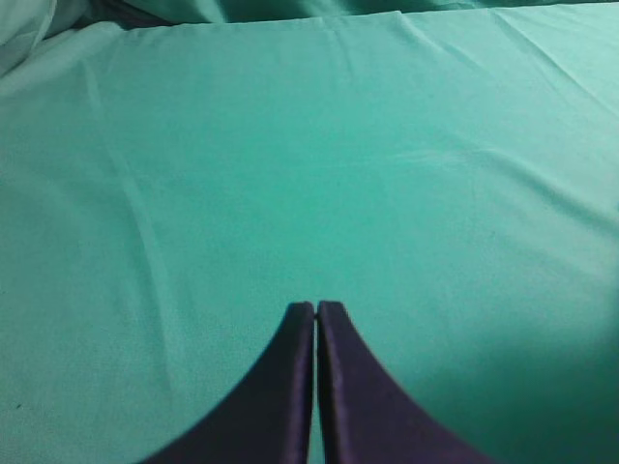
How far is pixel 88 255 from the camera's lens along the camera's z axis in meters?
0.322

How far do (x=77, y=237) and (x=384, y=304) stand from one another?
21.5 centimetres

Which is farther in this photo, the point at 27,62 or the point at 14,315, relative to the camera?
the point at 27,62

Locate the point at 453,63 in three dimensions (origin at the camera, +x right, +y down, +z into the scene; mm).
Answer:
(150, -160, 501)

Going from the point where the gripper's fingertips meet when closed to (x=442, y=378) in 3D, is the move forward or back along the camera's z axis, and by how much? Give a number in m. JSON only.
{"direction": "forward", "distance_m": 0.131}

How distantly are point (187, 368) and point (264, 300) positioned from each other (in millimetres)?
59

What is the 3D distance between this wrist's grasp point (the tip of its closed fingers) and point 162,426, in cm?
15.8

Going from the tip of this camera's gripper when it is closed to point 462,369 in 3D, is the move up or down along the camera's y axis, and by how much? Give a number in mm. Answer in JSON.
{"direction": "down", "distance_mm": 50}

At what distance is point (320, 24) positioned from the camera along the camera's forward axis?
0.572 meters

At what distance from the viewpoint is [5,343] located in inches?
10.92

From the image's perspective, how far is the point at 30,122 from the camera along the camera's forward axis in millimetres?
432

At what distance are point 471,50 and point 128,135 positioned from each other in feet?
1.201

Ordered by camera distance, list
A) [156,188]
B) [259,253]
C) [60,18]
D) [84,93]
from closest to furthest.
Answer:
[259,253] → [156,188] → [84,93] → [60,18]

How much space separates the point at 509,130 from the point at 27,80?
1.514 feet

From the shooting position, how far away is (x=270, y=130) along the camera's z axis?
0.421m

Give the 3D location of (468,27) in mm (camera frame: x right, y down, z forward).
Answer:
(186, -221, 560)

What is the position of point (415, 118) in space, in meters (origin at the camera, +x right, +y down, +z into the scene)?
(0.095, -0.088, 0.428)

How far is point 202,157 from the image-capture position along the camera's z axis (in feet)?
1.303

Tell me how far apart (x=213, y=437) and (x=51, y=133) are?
1.393 ft

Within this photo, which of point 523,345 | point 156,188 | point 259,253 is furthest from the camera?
point 156,188

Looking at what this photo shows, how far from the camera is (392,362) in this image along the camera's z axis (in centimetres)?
25.8

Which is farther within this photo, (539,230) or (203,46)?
(203,46)

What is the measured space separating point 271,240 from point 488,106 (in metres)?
0.252

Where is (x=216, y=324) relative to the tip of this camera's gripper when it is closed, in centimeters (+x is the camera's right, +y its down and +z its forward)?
(-5.7, 3.2, 15.9)

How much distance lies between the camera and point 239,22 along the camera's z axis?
0.599 metres

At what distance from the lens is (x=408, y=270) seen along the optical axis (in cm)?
30.3

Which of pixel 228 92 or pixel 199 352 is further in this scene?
pixel 228 92
